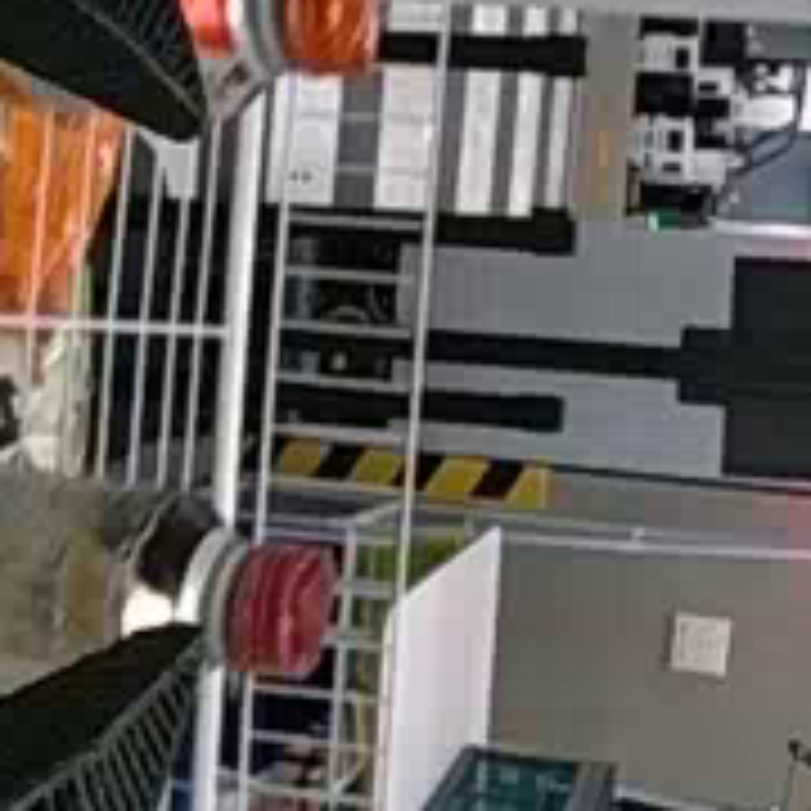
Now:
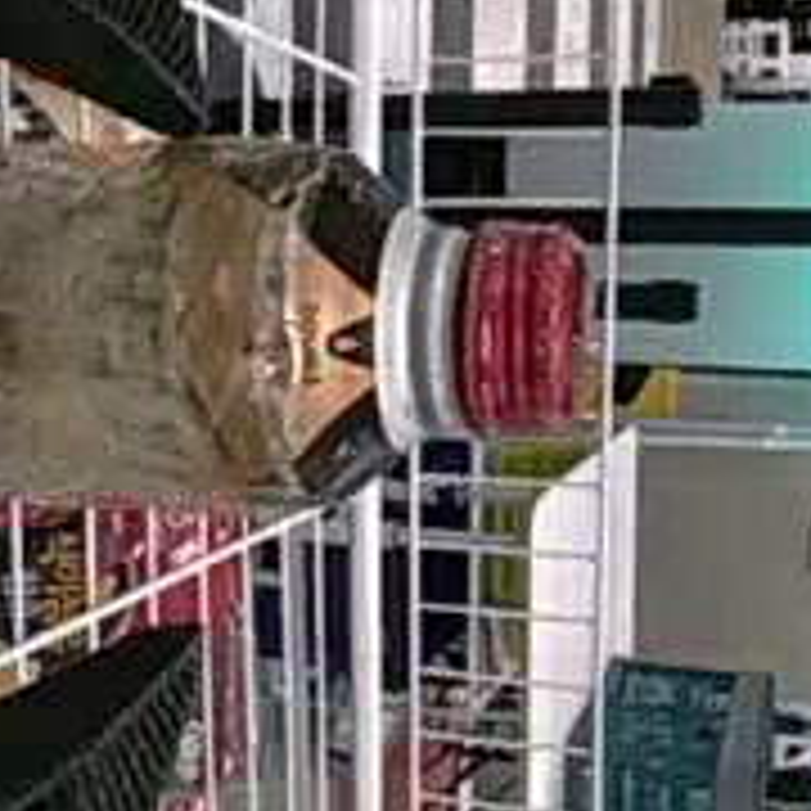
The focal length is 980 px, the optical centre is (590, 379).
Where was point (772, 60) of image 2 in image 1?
[676, 155]
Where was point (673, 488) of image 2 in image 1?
[536, 584]
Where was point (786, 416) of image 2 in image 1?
[644, 520]
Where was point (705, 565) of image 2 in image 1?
[565, 655]
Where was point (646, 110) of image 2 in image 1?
[527, 237]
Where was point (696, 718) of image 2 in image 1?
[538, 803]
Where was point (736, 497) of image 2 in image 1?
[598, 591]
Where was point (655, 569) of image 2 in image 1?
[518, 657]
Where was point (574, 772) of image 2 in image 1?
out of view
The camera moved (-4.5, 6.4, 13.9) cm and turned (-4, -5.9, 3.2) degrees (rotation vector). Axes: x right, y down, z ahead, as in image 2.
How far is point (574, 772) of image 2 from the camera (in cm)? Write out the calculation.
Same point in image 1: out of view, so can't triangulate
Estimated depth ≈ 124.5 cm
